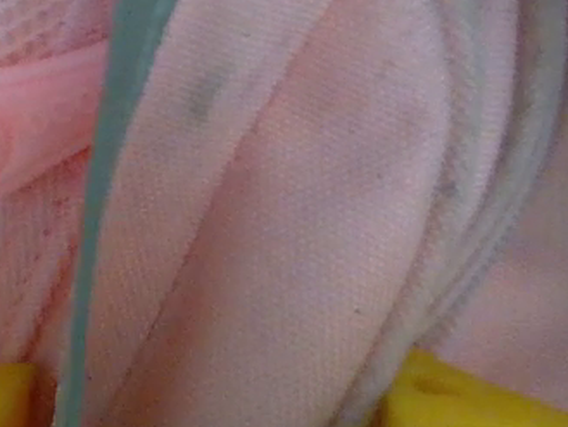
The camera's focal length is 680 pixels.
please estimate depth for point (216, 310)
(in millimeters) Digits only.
84

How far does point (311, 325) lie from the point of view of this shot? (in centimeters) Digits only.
8.2

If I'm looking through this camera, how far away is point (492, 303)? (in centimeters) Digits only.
10.9

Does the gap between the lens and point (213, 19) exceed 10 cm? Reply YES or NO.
NO.

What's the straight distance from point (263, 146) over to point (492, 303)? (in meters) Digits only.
0.048

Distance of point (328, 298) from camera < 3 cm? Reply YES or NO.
NO.

